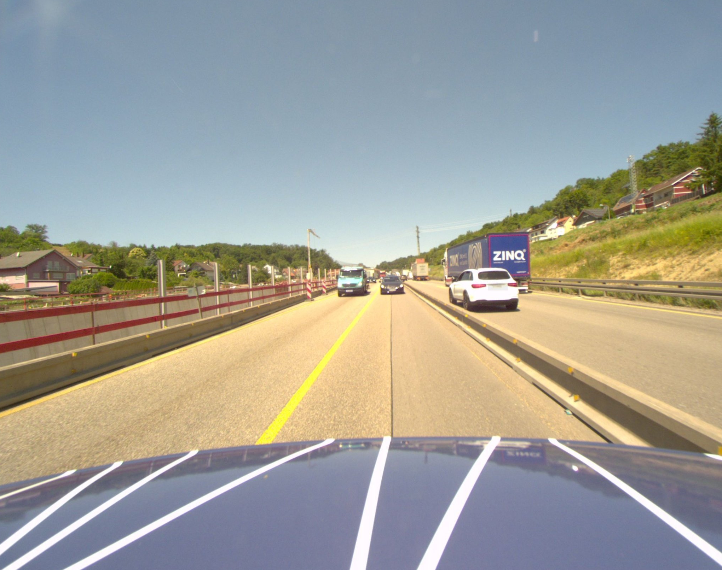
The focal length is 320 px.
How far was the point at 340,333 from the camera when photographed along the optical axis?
31.1ft

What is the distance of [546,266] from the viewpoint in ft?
98.3

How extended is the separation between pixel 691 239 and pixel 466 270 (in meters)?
13.3

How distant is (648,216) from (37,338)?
73.6m

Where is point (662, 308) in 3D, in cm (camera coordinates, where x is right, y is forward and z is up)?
(1088, 1072, -86)

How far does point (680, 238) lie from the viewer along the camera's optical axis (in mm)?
17098

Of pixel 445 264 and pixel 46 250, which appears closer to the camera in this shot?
pixel 445 264

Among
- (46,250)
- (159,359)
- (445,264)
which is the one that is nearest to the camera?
(159,359)

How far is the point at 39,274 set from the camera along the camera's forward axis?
7978 centimetres

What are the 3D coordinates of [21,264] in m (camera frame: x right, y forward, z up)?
(-75.01, 78.59, 4.75)

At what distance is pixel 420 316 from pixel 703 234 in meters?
17.1

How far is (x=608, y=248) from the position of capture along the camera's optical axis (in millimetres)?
22800

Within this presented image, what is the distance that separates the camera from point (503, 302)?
32.1 ft

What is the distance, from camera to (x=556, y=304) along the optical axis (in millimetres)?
14072

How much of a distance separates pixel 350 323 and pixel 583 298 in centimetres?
1280

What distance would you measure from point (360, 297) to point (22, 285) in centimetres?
9312

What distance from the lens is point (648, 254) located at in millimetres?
18608

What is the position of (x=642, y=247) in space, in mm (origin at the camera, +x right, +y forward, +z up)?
(18554, 19544, 2481)

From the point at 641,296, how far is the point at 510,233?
751cm

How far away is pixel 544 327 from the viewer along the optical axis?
8.73 meters

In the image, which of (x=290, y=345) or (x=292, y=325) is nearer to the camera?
(x=290, y=345)

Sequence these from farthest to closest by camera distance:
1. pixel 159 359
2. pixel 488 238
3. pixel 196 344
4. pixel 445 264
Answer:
pixel 445 264
pixel 488 238
pixel 196 344
pixel 159 359

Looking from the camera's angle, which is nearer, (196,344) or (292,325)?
(196,344)
